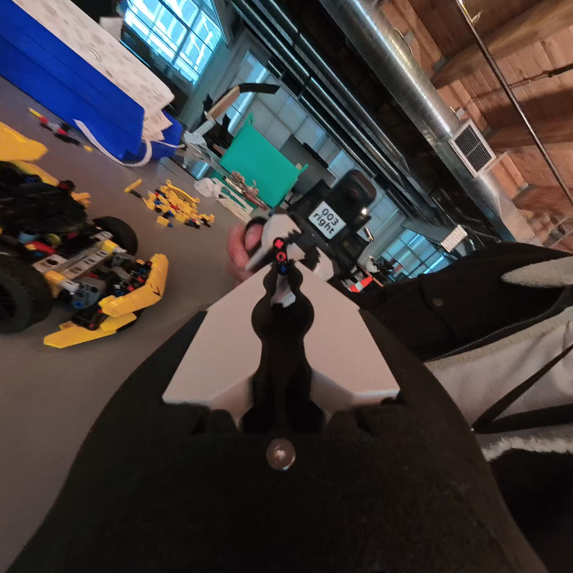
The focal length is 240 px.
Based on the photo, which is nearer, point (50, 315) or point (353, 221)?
point (50, 315)

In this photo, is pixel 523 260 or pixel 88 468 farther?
pixel 523 260

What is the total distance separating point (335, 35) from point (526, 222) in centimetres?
438.3

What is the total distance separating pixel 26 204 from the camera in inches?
6.11

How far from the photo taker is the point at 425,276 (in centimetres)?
40.2

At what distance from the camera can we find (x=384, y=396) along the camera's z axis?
0.213 ft

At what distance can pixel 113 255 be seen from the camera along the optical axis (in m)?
0.212

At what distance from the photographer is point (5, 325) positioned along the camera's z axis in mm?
130

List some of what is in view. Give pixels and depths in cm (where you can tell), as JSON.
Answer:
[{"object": "tabletop", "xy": [62, 387], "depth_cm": 13.6}, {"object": "yellow model car", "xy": [93, 272]}]

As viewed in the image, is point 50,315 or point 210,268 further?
point 210,268

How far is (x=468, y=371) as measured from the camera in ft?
0.976

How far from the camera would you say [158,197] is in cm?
41.1

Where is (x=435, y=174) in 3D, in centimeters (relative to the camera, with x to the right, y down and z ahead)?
(308.9, -232.9, 498.2)

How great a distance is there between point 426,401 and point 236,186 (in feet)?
3.842

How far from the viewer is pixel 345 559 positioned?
0.038 metres

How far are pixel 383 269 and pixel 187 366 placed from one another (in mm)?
3728

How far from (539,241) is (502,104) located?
87.88 inches

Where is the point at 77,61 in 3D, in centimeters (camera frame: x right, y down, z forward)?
(-31.6, -34.0, 36.3)
